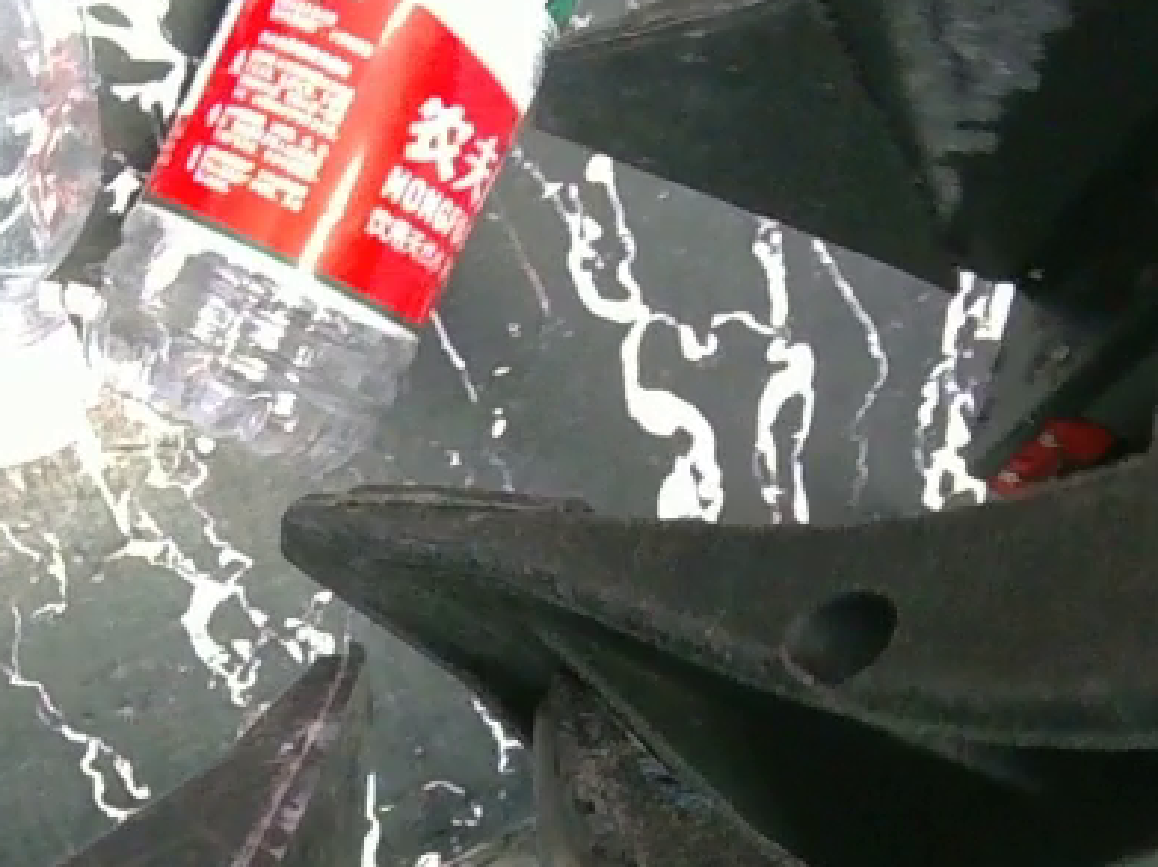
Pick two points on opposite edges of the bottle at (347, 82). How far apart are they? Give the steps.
Physical size ≈ 5.7 cm
Edges: (226, 25), (501, 156)
Apparent size = sqrt((501 - 226)^2 + (156 - 25)^2) = 305 px
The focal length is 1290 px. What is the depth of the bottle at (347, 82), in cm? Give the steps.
Distance = focal length * physical size / apparent size = 1290 * 5.7 / 305 = 24.1 cm
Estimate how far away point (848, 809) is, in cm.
12.2
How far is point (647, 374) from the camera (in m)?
0.354
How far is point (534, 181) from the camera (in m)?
0.321
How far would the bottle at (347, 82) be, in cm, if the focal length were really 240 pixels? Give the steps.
Distance = focal length * physical size / apparent size = 240 * 5.7 / 305 = 4.5 cm
